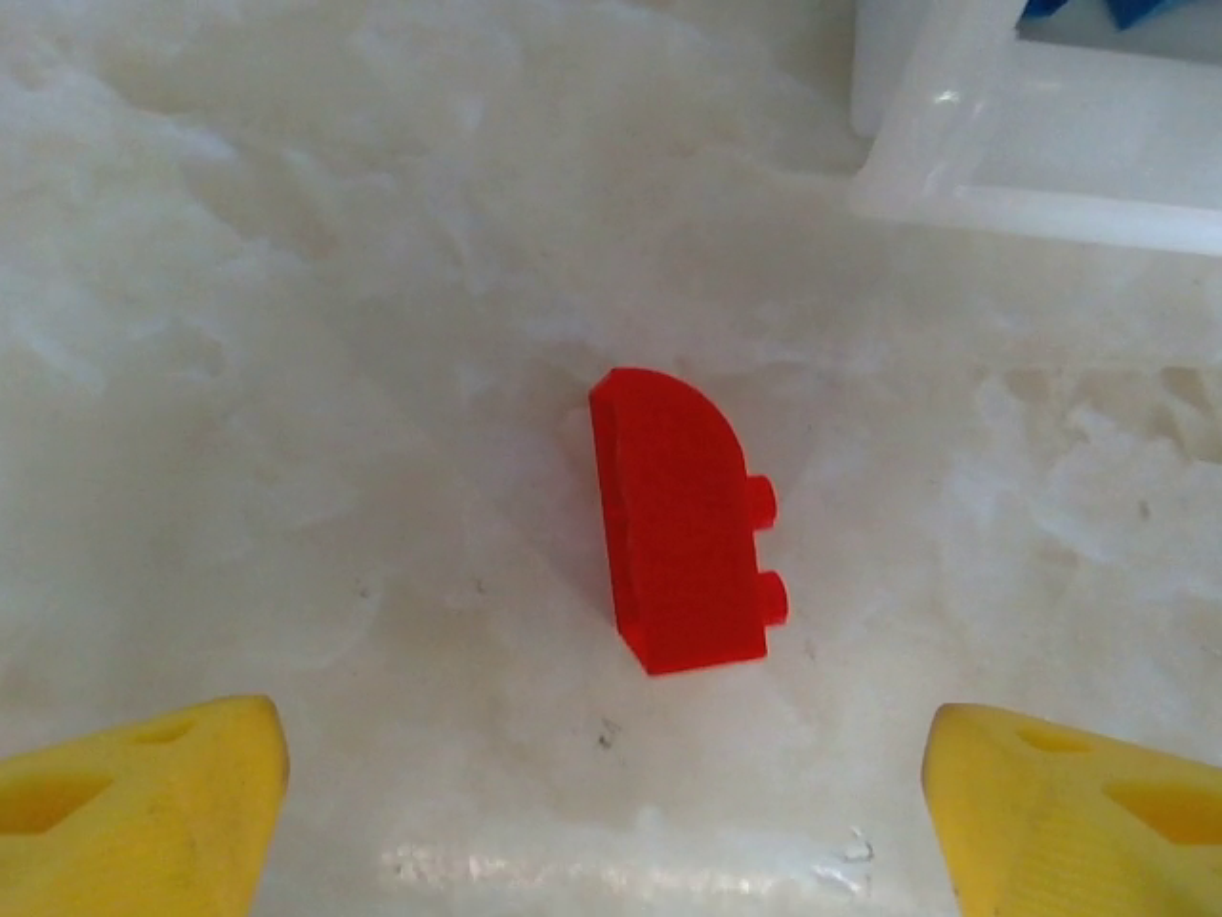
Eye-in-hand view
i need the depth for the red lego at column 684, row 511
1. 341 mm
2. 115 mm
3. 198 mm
2
